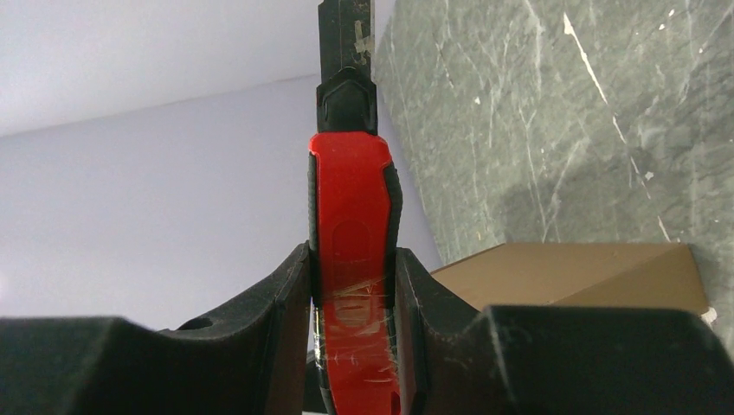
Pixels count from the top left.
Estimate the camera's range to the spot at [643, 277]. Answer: ~29.9 centimeters
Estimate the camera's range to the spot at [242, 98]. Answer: ~83.3 centimeters
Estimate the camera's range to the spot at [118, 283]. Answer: ~69.4 centimeters
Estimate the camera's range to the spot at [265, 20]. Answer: ~65.2 centimeters
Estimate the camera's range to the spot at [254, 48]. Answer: ~71.6 centimeters
